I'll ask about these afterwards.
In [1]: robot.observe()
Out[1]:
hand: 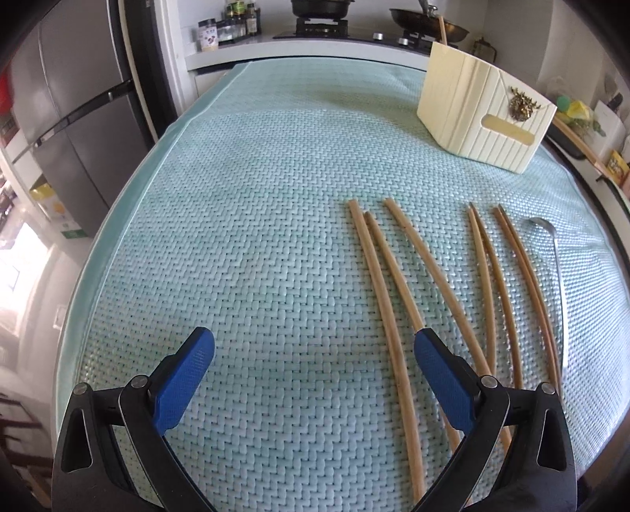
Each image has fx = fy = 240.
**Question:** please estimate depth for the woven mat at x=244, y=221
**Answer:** 170 millimetres

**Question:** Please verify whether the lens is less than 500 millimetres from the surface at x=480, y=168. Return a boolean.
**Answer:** true

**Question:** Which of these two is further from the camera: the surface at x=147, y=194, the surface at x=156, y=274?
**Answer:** the surface at x=147, y=194

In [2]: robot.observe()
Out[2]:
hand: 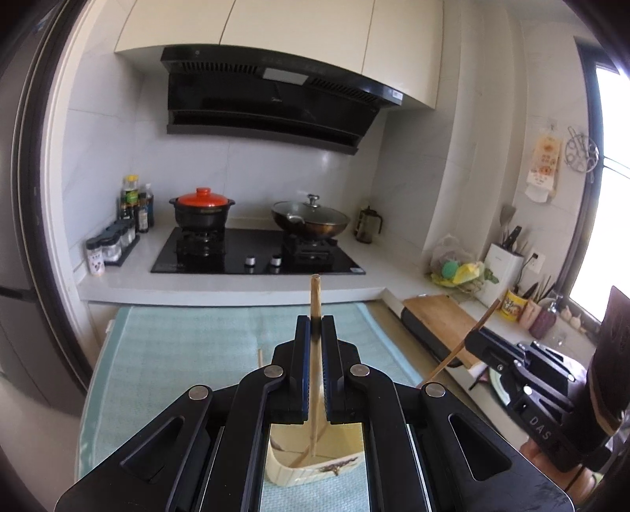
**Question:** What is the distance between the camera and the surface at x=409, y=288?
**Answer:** 856 millimetres

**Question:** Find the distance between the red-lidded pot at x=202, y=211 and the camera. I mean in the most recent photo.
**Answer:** 750 millimetres

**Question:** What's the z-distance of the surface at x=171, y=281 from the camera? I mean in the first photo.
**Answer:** 142 millimetres

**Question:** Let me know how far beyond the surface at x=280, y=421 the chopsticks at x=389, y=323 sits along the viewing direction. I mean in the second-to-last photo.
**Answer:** 26 millimetres

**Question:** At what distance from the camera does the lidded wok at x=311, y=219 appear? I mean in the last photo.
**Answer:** 854 millimetres

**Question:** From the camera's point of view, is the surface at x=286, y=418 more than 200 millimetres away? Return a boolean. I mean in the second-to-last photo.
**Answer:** false

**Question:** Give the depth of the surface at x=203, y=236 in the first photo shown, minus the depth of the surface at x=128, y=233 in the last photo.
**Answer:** -550 millimetres

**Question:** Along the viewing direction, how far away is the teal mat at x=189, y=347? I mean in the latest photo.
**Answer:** 500 millimetres

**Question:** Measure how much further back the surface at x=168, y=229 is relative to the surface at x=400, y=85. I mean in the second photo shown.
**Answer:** 238 millimetres

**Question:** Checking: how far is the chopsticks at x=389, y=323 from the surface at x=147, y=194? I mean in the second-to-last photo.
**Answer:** 234 millimetres

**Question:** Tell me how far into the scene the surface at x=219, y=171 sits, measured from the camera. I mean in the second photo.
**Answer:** 1015 millimetres

